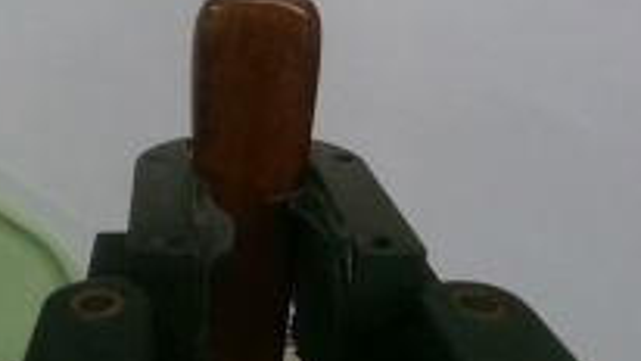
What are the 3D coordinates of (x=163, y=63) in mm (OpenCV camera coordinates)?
(-61, -45, 254)

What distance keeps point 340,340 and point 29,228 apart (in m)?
0.174

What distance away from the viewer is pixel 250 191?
9.4 centimetres

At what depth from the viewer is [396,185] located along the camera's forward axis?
0.883ft

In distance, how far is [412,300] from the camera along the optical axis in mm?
80

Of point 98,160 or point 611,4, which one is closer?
point 98,160

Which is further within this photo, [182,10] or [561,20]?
[561,20]

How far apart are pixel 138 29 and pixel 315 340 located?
19.7 centimetres

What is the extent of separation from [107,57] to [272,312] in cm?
17.8

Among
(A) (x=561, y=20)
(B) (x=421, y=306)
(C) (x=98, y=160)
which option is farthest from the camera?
(A) (x=561, y=20)

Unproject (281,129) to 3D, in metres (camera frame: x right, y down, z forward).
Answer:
(-0.006, -0.007, 0.092)

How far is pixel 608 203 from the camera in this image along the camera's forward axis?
289 millimetres

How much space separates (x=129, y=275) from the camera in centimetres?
7.4

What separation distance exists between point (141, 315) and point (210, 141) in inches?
1.21

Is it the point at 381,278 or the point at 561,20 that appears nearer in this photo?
the point at 381,278

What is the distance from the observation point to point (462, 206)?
10.81 inches

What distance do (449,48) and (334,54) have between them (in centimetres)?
4.7

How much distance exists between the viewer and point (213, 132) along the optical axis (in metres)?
0.091

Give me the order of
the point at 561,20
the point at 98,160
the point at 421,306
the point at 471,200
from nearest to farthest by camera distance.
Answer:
the point at 421,306
the point at 98,160
the point at 471,200
the point at 561,20

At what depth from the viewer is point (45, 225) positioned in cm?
23.2

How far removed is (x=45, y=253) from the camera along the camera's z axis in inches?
8.88

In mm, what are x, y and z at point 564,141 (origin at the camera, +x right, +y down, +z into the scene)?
(94, -16, 290)

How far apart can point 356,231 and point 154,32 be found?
197 mm
